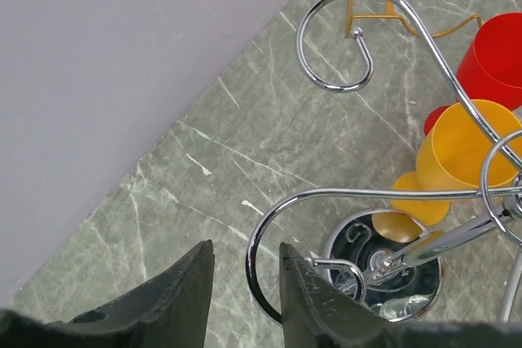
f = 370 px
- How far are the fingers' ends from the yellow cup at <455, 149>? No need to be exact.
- 13 inches
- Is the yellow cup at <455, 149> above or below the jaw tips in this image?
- above
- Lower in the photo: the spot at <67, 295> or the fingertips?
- the spot at <67, 295>
